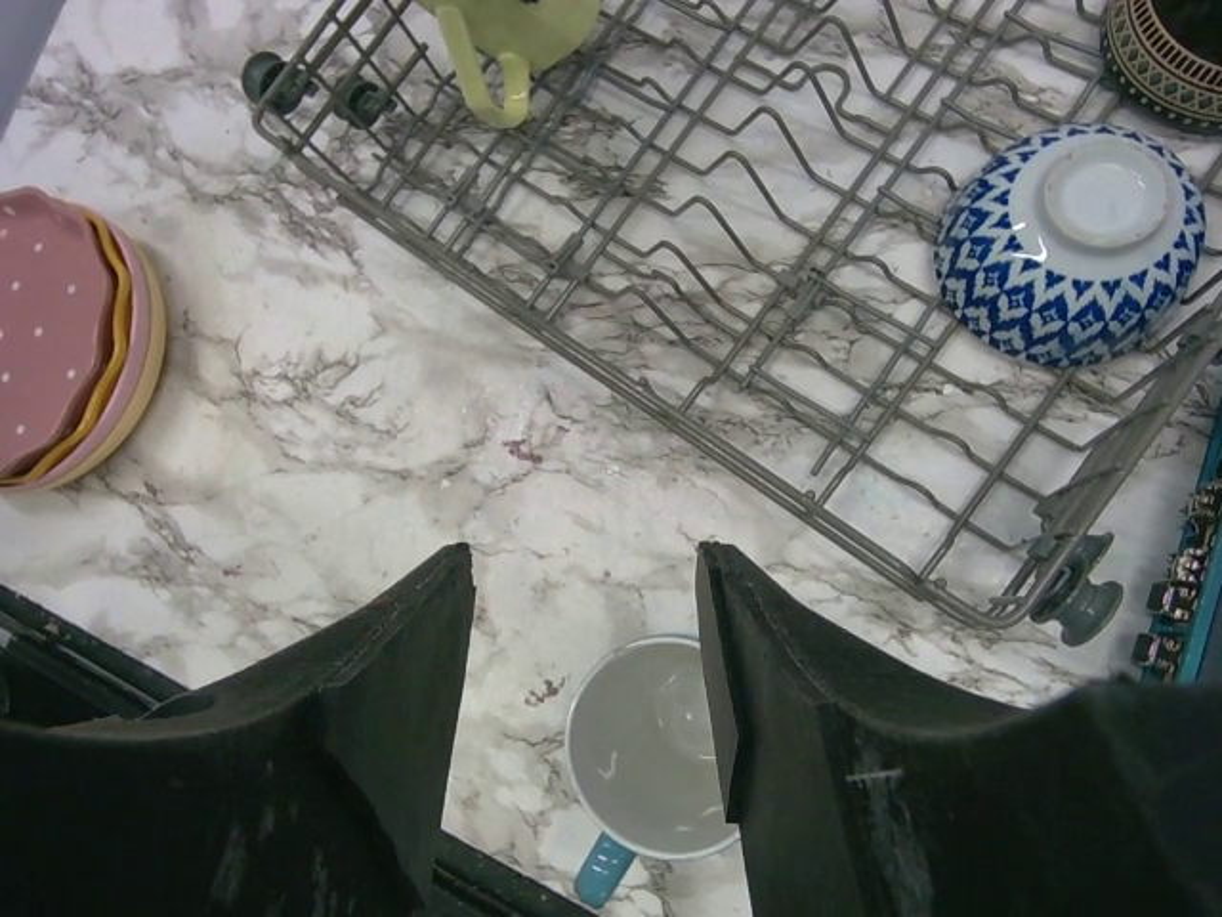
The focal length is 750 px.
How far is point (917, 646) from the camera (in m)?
0.362
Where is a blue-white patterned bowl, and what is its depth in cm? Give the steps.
Pixel: (1072, 243)
Endpoints: (990, 160), (1152, 322)
Apparent span = sqrt((1152 - 990)^2 + (322 - 160)^2) = 229 px
Physical span ≈ 10.3 cm
Depth = focal length * physical span / apparent span = 750 * 10.3 / 229 = 33.7 cm
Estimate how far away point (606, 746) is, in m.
0.303
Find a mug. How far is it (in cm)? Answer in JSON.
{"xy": [617, 730], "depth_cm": 30.9}
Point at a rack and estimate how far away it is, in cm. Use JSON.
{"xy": [707, 220], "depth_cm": 42.7}
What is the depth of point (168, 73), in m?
0.558
